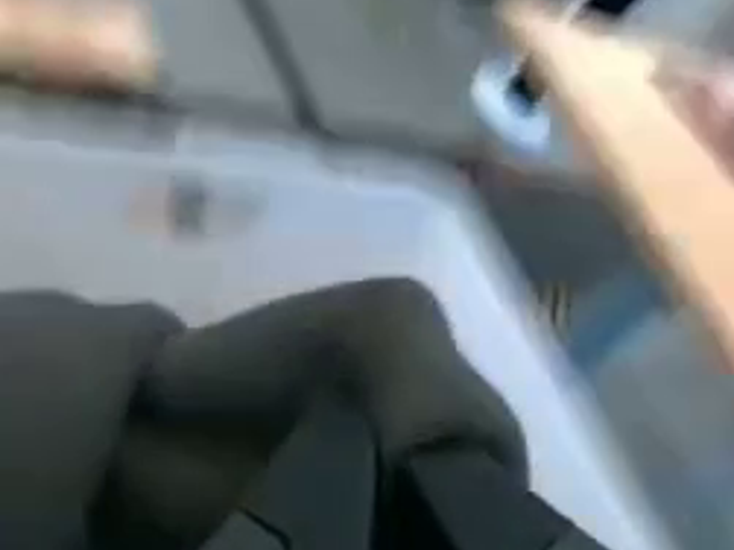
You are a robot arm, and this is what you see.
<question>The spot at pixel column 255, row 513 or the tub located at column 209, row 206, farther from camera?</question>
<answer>the tub located at column 209, row 206</answer>
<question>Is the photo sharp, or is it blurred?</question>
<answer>It's blurred, with most edges smeared.</answer>
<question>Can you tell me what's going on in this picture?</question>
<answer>It's a smeared close-up of a big whitish surface with a raised rim, with dark olive-grey shapes in front of it at the bottom. Peach-coloured shapes show in the top corners, and there's a small round white-and-dark thing near the top right. The area beyond the rim is mostly grey, with a patch of blue on the right.</answer>
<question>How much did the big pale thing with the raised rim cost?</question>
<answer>I can't tell its price from a photo.</answer>
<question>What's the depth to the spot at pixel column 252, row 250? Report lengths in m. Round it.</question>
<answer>around 0.49m</answer>
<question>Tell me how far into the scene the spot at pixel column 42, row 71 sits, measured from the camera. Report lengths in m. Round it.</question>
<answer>around 0.73m</answer>
